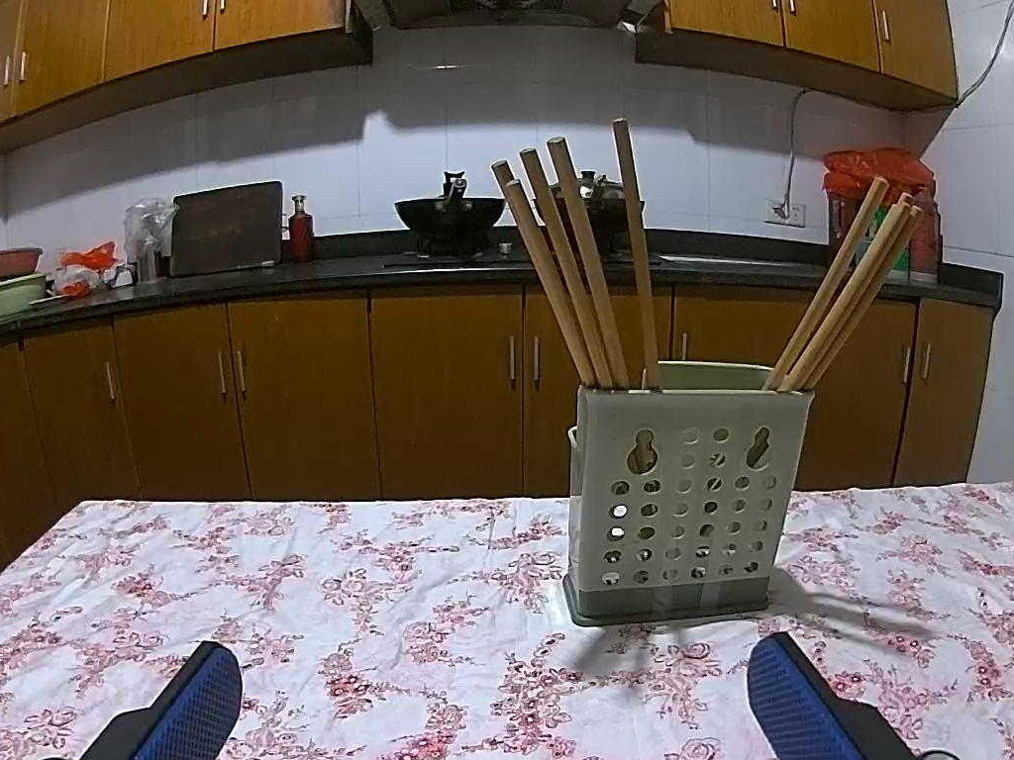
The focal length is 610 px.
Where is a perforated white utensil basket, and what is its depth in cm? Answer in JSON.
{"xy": [675, 536], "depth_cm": 34.1}
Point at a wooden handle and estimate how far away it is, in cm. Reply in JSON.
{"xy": [582, 237], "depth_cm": 24.4}
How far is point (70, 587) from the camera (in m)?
0.37
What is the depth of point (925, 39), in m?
1.31
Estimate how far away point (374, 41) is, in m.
1.69
